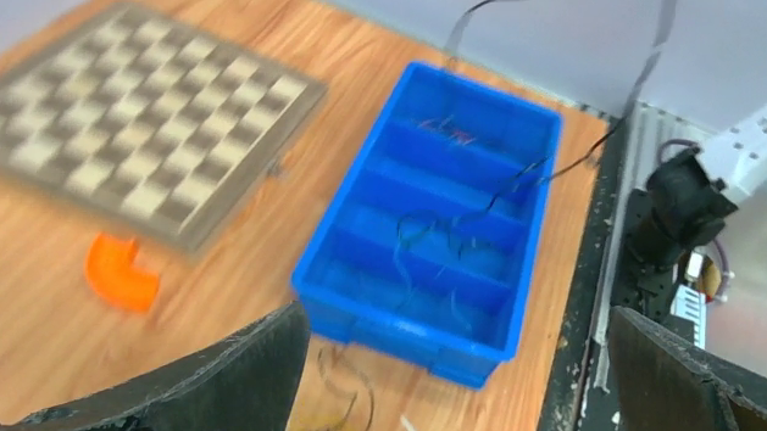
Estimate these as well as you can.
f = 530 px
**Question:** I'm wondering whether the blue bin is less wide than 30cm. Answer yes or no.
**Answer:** yes

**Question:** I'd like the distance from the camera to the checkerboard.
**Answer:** approximately 56cm

